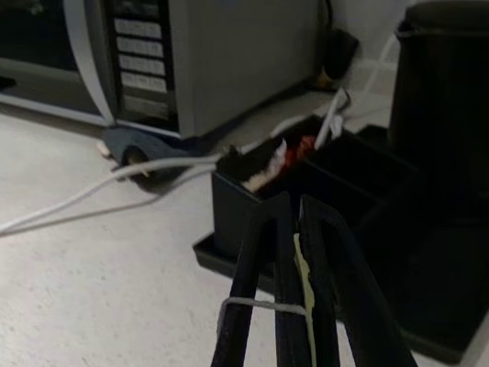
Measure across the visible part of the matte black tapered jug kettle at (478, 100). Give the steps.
Physical size ≈ 19.6 cm
Edge pixels: (469, 219), (486, 1)
Apparent size = √((486 - 469)² + (219 - 1)²) = 219 px
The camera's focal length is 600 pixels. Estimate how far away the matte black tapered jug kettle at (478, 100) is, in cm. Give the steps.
Depth = focal length × physical size / apparent size = 600 × 19.6 / 219 = 53.7 cm
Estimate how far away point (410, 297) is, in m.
0.471
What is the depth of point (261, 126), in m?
0.784
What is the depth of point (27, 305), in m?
0.486
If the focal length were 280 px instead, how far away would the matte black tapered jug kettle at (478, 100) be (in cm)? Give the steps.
Depth = focal length × physical size / apparent size = 280 × 19.6 / 219 = 25.1 cm
